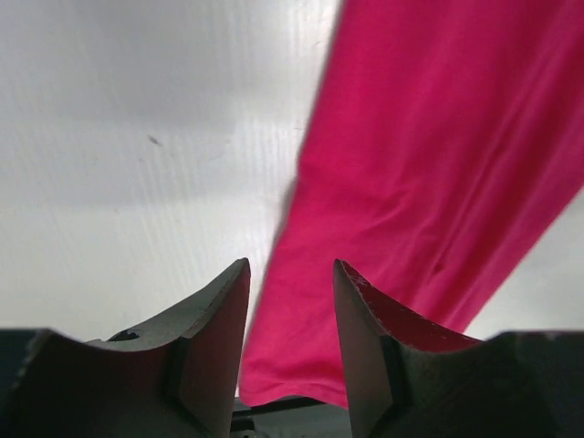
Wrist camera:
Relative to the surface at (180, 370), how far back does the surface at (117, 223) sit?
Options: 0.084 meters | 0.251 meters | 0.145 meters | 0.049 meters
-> 0.145 meters
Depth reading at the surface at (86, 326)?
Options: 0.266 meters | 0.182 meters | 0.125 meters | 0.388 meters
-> 0.266 meters
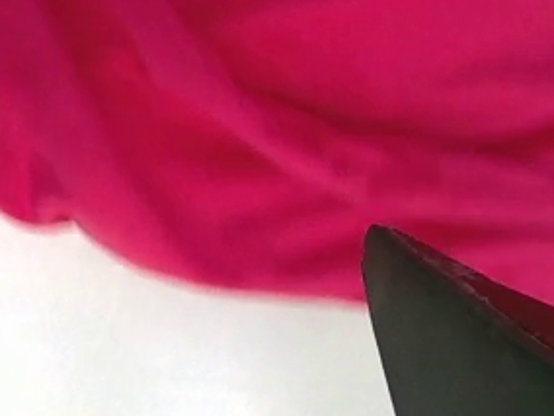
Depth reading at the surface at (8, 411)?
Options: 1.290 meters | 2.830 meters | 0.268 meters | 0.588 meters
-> 0.268 meters
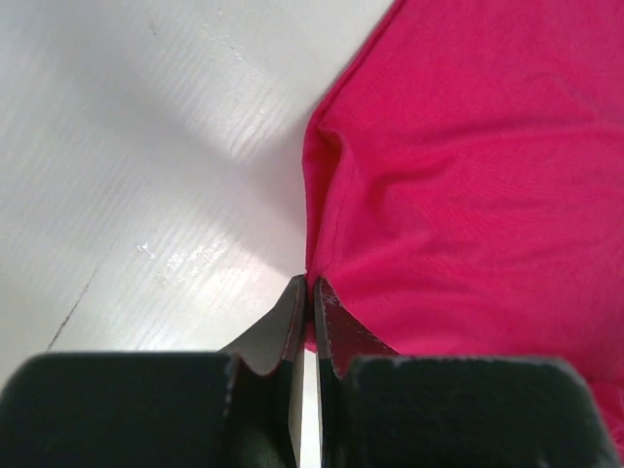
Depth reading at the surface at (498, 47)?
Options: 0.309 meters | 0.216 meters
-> 0.216 meters
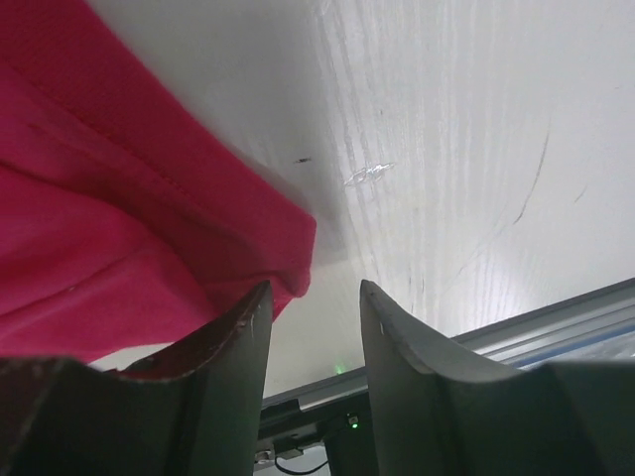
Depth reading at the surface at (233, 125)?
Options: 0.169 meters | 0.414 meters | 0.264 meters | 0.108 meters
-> 0.108 meters
